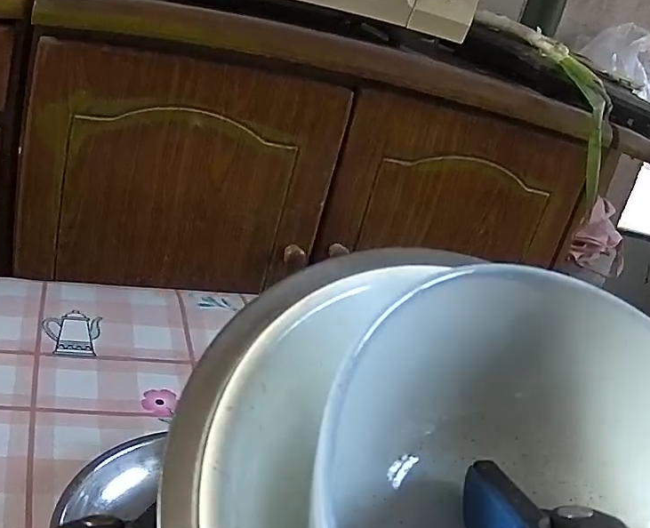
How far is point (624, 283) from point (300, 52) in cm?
158.2

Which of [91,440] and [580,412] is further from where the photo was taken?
[91,440]

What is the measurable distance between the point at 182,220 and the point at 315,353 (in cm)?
68.3

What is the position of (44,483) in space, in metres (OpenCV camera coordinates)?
(-0.185, 0.139, 0.389)

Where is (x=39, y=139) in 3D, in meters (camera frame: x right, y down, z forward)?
(-0.316, -0.144, 0.685)

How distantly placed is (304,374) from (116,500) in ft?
1.03

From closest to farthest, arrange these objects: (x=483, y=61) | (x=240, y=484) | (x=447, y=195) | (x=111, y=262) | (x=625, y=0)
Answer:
(x=240, y=484) < (x=111, y=262) < (x=447, y=195) < (x=483, y=61) < (x=625, y=0)

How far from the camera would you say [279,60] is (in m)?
0.72

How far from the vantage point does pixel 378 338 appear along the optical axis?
4.83 inches

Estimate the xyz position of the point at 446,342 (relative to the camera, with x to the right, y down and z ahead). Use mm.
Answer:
(27, 17, 143)

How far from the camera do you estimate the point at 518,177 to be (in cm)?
86.6

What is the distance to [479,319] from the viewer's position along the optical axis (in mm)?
146

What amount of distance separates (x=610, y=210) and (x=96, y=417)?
1.04 meters

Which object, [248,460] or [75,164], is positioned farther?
[75,164]

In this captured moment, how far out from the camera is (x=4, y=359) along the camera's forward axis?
0.48m

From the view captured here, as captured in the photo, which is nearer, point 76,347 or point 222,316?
point 76,347

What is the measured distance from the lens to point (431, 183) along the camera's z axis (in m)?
0.84

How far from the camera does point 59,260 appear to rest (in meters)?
0.76

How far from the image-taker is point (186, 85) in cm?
70.5

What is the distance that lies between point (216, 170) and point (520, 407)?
2.110 ft

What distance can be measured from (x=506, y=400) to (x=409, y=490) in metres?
0.03

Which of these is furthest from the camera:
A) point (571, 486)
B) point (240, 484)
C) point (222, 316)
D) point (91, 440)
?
point (222, 316)

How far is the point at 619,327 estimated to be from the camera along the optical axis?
154 millimetres
